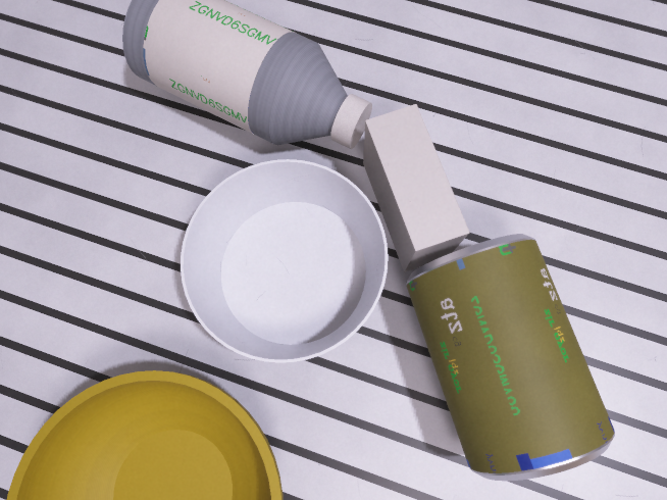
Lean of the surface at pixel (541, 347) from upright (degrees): 79
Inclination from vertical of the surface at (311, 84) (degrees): 56
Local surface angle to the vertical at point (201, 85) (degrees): 31
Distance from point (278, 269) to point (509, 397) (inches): 6.1
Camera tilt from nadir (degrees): 14
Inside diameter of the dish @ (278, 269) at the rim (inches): 4.4
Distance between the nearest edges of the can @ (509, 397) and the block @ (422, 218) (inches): 0.3
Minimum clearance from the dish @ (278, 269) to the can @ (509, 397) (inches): 0.5
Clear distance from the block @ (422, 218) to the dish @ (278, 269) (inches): 0.4
